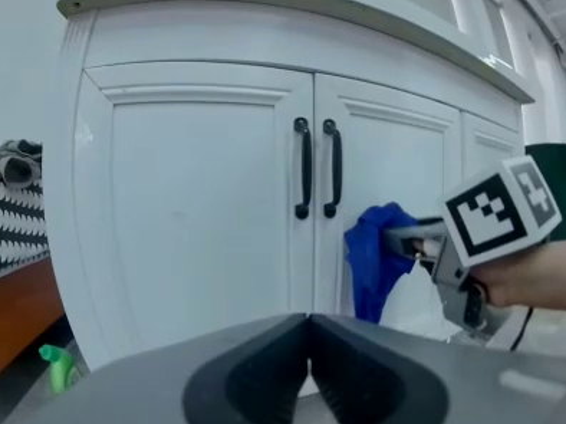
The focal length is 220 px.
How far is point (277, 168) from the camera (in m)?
0.252
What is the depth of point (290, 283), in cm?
27.0
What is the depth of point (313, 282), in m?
0.279
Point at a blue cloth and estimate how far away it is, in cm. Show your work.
Position in the image: (378, 269)
Endpoints: (347, 260), (412, 264)
Apparent span = sqrt((412 - 347)^2 + (264 - 260)^2) = 65 px
Physical span: about 8.3 cm
Depth = focal length * physical span / apparent span = 220 * 8.3 / 65 = 28.1 cm
